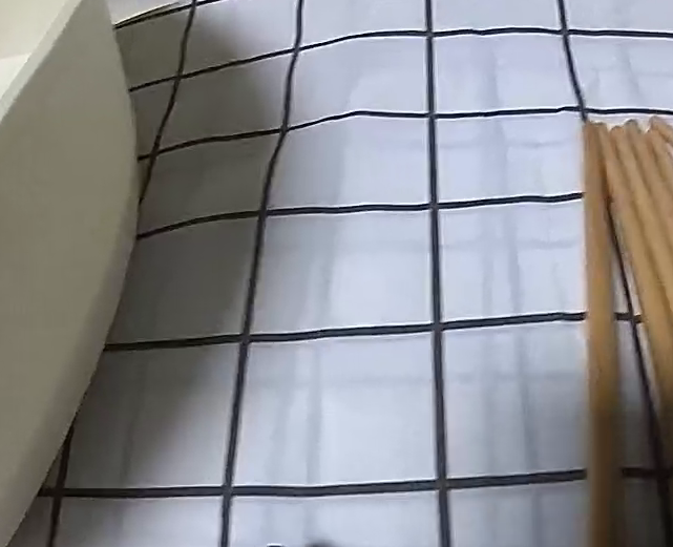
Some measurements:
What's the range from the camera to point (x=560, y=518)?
about 4.5 inches
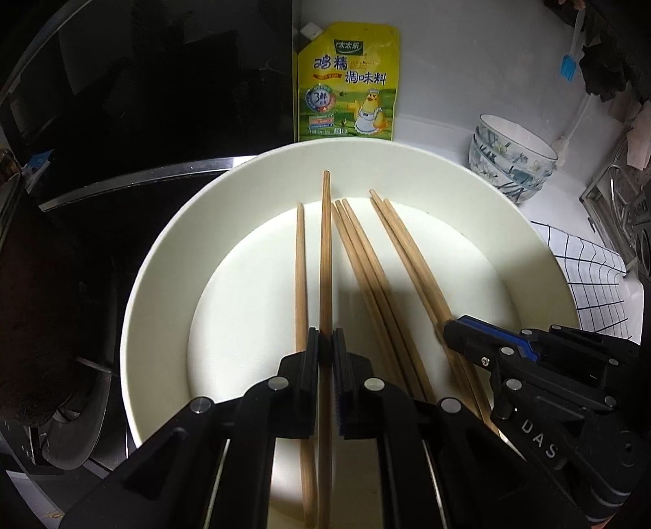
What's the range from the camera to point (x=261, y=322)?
about 6.2 inches
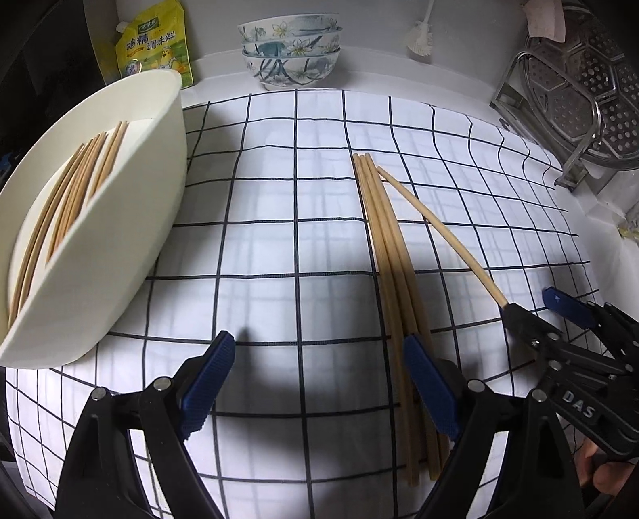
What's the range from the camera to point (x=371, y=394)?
about 4.5 inches
